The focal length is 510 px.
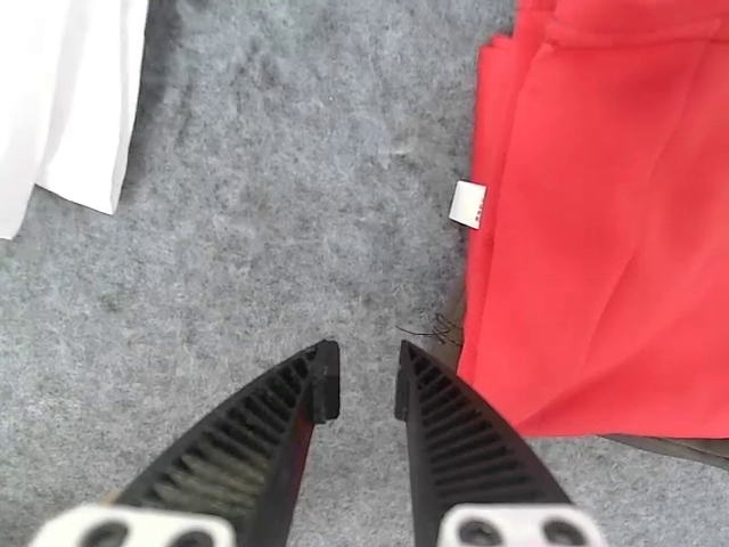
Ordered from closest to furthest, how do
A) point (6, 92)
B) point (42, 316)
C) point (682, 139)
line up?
point (682, 139)
point (6, 92)
point (42, 316)

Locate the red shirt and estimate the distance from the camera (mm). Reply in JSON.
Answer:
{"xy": [604, 205], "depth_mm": 162}

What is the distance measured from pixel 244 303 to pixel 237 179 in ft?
0.17

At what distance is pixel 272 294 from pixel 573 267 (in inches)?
4.61

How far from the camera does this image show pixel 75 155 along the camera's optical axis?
0.19 metres

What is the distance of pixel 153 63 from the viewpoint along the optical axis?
0.18m

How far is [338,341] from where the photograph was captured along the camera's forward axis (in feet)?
0.73

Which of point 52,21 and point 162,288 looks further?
point 162,288

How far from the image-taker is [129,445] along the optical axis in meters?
0.23

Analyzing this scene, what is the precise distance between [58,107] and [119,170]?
29mm

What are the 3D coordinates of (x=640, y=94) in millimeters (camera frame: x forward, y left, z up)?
(151, -77, 53)

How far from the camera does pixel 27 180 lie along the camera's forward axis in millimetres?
192

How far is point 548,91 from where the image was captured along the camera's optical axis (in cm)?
14.8

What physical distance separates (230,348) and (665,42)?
0.19 m

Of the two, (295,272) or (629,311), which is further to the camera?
(295,272)

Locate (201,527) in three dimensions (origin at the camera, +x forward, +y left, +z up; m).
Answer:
(0.072, 0.024, -0.035)

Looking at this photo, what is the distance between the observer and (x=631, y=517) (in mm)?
262

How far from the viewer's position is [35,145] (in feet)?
0.62
